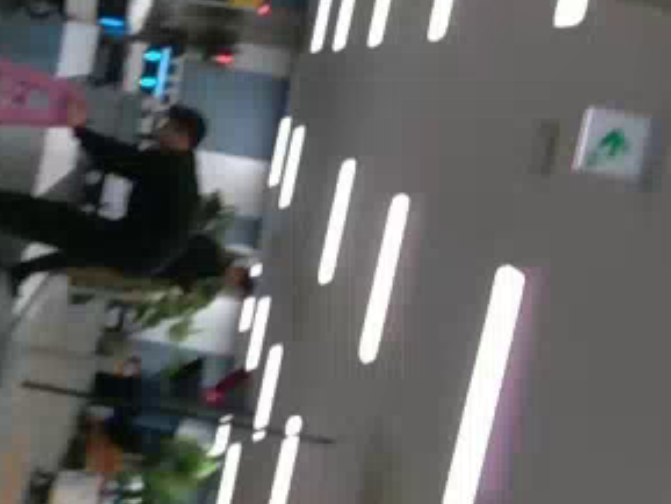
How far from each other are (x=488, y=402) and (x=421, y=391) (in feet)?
4.31

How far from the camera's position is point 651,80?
3525mm

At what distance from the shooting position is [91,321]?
9.66 meters

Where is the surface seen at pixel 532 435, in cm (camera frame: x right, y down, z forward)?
(82.0, 76.6, 412.3)

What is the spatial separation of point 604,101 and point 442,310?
2128 mm

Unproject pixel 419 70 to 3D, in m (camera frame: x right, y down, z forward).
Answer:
(0.647, -1.434, 7.227)

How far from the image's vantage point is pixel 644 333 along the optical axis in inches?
131.36

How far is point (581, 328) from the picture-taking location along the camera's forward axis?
3.81 meters

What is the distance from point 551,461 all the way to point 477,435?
0.74 meters

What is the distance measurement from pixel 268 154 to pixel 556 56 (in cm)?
639.7

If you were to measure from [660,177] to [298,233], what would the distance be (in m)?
7.29

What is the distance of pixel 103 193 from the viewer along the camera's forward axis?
940.3 cm

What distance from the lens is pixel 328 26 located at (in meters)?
9.84

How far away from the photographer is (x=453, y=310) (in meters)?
5.47

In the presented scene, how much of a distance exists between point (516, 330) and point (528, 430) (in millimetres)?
507

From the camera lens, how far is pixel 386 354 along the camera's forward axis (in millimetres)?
6851

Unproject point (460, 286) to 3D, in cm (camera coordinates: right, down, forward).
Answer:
(70.1, 18.7, 543.1)

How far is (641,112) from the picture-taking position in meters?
3.57
